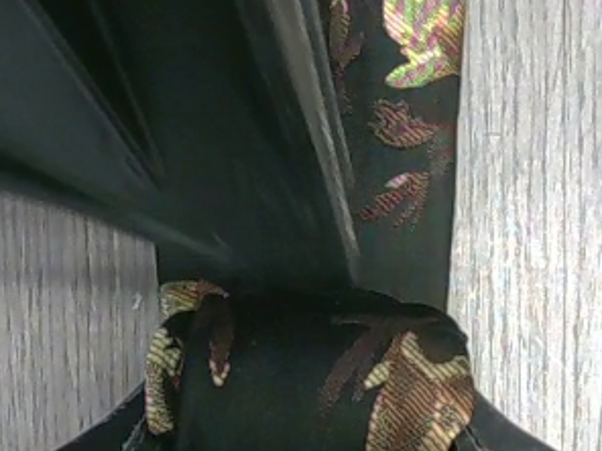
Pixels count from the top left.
Between the surface at x=381, y=179 and the surface at x=159, y=106, the more distant from the lens is the surface at x=381, y=179.
Between the surface at x=472, y=283 and the surface at x=263, y=291, the more distant from the lens is the surface at x=472, y=283.
Between the surface at x=440, y=63 and the surface at x=328, y=295, the more distant from the lens is the surface at x=440, y=63.
The range from the camera to the surface at x=314, y=397 is 10.2 cm.
